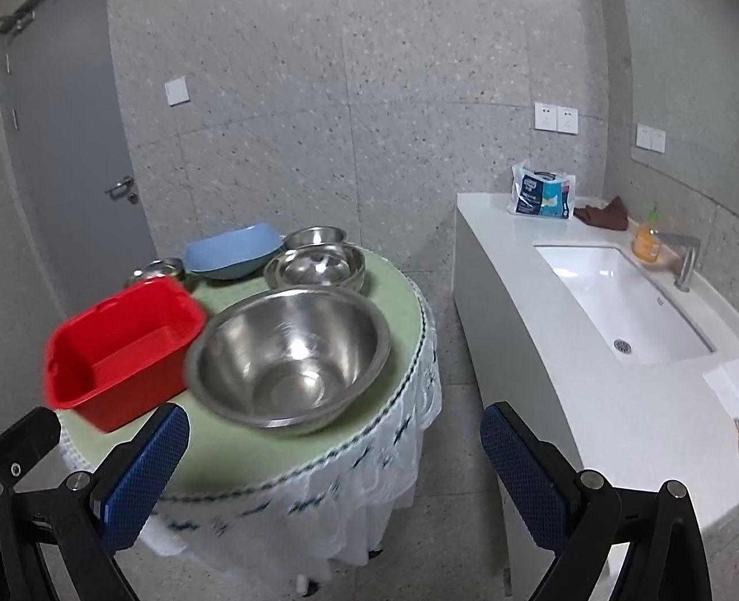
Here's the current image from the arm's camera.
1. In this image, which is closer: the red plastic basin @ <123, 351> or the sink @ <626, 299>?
The red plastic basin.
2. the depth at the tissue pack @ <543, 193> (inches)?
39.1 inches.
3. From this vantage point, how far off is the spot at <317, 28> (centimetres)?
87.0 centimetres.
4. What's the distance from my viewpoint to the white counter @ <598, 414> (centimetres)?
42.2 centimetres.
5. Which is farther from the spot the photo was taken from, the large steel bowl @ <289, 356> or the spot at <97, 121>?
The spot at <97, 121>.
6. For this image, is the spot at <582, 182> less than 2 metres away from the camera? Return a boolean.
True
